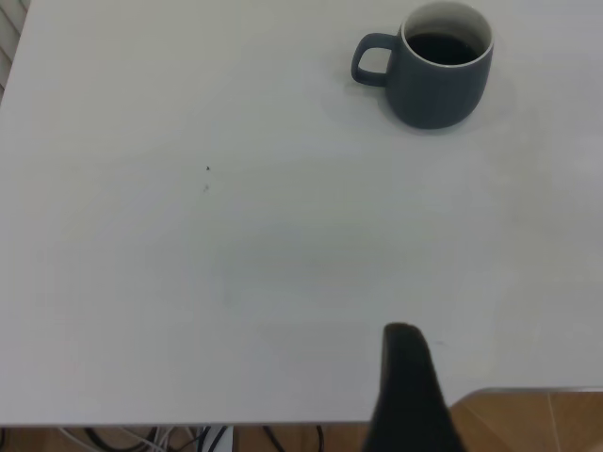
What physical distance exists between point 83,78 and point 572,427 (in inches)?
47.57

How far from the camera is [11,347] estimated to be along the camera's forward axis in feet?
1.575

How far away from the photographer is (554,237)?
1.663ft

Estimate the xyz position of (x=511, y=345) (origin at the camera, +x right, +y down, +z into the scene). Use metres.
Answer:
(0.163, 0.090, 0.467)

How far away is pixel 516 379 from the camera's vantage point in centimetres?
45.5

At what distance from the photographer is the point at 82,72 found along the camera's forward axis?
0.604 metres

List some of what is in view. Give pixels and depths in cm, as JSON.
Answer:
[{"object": "cup", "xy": [438, 71], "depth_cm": 49.2}, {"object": "wooden floor", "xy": [537, 424], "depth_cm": 128.2}]

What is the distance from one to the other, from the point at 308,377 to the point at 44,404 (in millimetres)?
209

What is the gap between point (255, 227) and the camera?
52.1 cm

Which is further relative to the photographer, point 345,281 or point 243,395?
point 345,281

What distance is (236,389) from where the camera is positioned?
18.11 inches

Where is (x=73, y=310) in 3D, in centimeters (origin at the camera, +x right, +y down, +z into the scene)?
(-19.8, 6.6, 49.3)

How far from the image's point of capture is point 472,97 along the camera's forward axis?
21.10 inches

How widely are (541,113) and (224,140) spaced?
1.011 ft

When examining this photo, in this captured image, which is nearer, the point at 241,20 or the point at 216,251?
the point at 216,251

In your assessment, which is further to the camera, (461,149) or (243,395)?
(461,149)

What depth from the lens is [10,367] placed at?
47.3 cm

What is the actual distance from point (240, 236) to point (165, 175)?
9.9cm
